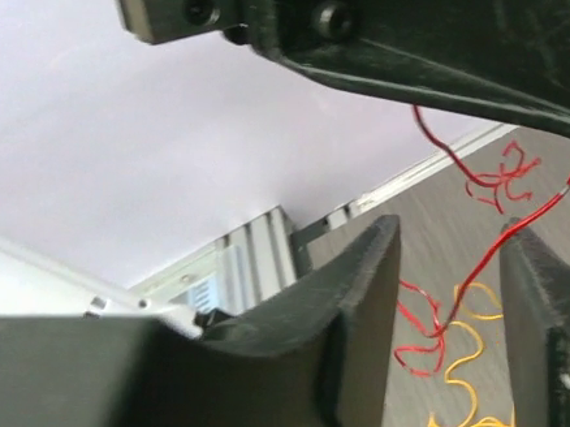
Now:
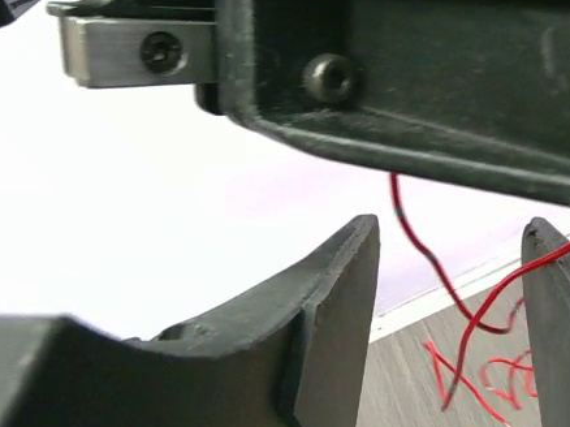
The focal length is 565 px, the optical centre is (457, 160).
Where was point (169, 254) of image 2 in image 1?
[157, 145]
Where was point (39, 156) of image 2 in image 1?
[6, 55]
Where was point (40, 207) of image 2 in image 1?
[20, 107]
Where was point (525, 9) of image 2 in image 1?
moved
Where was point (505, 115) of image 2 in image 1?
moved
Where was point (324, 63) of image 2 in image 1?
moved
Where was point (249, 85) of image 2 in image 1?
moved
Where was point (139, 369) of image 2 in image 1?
on the gripper
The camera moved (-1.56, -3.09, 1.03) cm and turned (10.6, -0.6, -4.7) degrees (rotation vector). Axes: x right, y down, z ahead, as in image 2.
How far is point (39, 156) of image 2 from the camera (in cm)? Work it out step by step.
Match in image 1: (6, 55)
Lens distortion: too large to triangulate
Estimated depth ≈ 53.0 cm
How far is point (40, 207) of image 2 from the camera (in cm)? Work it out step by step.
Match in image 1: (20, 107)
Lens distortion: too large to triangulate
Estimated depth ≈ 54.7 cm
